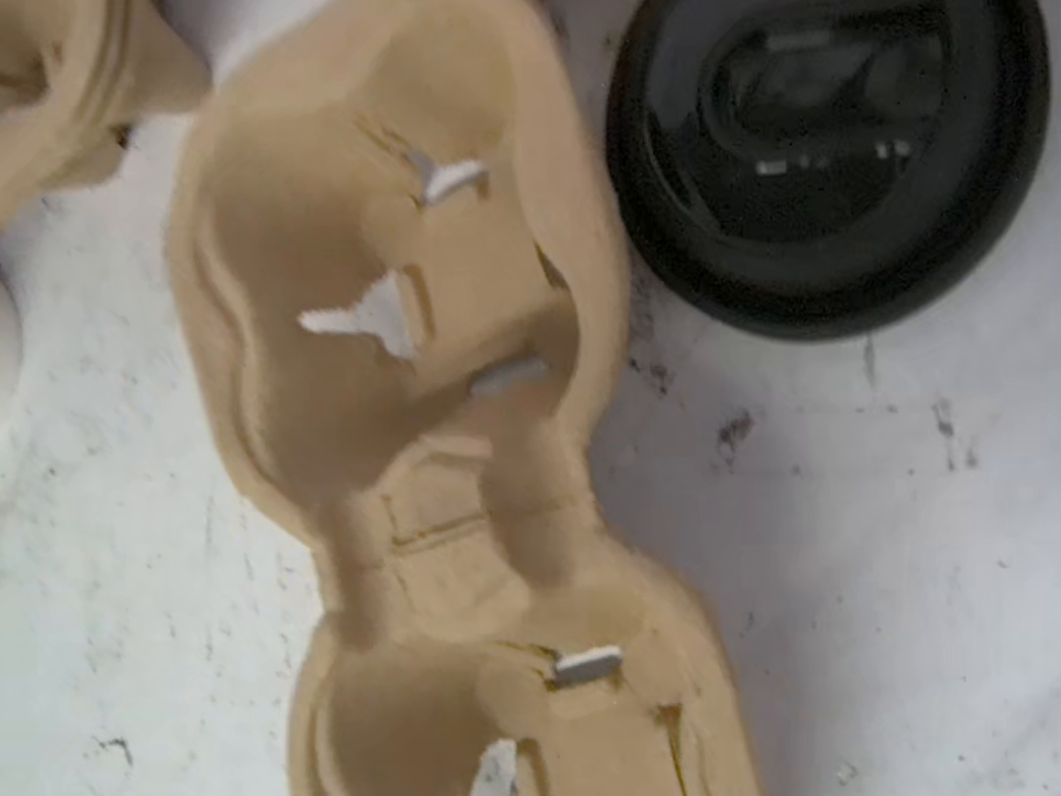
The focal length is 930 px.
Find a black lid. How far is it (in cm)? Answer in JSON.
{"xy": [833, 62], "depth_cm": 17.7}
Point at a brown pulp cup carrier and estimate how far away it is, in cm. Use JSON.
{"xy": [522, 765], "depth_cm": 21.7}
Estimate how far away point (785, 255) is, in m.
0.178
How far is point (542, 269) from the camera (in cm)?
21.7
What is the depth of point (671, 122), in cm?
18.9
